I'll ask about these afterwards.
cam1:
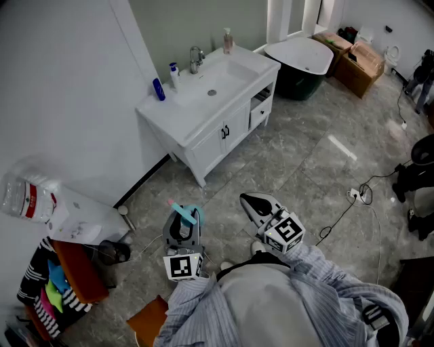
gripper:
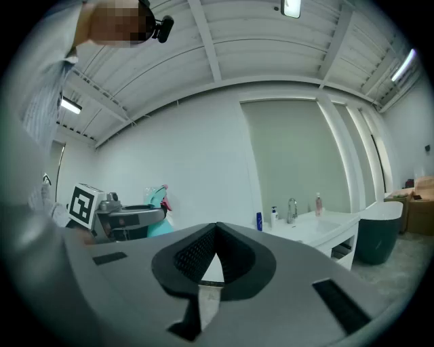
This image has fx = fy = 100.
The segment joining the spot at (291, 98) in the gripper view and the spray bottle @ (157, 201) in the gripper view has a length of 2.36 meters.
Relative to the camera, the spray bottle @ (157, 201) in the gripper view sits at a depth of 0.20 meters.
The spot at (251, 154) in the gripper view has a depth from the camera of 1.13 meters.
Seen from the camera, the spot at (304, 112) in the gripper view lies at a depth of 1.29 meters.
